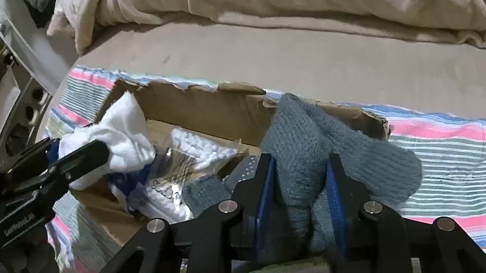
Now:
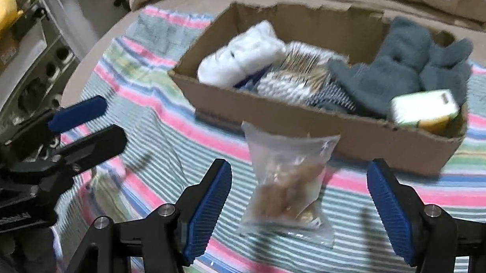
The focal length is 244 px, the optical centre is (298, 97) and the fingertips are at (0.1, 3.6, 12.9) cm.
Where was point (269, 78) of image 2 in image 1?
[150, 185]
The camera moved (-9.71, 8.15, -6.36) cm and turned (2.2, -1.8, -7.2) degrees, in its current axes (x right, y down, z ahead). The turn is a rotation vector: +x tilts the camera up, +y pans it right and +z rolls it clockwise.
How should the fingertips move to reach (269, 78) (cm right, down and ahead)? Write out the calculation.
In image 1: (150, 185)
Lens distortion: too large to triangulate
Depth: about 23.0 cm
Right of the camera = (x - centre x) * depth / focal length = (269 - 298) * 23.0 / 244 = -2.7 cm
Down from the camera = (y - centre y) * depth / focal length = (78 - 97) * 23.0 / 244 = -1.8 cm
From the fingertips = (right, down, depth) - fingertips = (-2.7, -1.8, 23.0) - (0.1, 3.6, 12.9) = (-2.8, -5.4, 10.1) cm
Between the fingers? no
